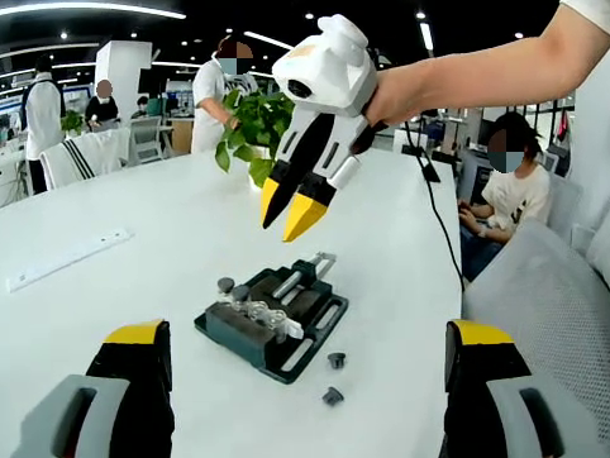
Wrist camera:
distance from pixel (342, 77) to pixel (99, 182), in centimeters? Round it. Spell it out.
ninety-eight centimetres

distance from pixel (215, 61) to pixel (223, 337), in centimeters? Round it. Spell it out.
one hundred sixty centimetres

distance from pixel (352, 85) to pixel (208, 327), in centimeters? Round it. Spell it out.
twenty-eight centimetres

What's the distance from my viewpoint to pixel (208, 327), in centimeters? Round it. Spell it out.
twenty-six centimetres

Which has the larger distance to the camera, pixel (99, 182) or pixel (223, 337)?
pixel (99, 182)

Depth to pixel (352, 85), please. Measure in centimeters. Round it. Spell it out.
nineteen centimetres

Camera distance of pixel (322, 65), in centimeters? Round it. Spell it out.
seventeen centimetres

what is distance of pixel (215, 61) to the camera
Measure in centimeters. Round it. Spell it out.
one hundred thirty-one centimetres

